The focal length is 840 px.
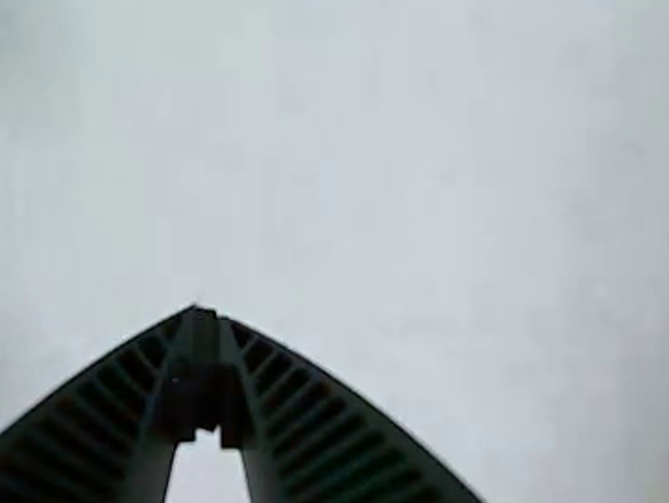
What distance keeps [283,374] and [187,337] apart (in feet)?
0.06

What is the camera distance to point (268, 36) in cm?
17.2

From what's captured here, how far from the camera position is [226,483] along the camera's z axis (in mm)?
208

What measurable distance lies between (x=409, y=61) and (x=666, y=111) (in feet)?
0.18

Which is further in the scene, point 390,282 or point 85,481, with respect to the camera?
point 390,282

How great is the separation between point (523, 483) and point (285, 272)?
3.24 inches

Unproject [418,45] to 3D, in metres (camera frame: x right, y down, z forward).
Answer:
(0.017, -0.043, 0.176)

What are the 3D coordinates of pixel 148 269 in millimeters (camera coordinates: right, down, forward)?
(-42, 4, 187)

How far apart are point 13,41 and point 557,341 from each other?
0.14 metres

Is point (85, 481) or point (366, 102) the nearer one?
point (85, 481)

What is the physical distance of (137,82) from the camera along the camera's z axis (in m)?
0.17

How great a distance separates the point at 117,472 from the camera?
0.311 feet

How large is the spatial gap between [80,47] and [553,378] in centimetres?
13.2

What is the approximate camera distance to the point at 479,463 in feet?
0.71

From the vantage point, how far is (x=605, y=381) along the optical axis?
20.8cm

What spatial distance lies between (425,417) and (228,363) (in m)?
0.10

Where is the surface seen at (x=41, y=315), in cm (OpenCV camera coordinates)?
(-6.7, 1.5, 18.8)

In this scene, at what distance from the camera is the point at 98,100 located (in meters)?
0.17

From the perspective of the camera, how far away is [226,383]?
0.392 feet

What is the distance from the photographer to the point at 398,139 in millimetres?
183
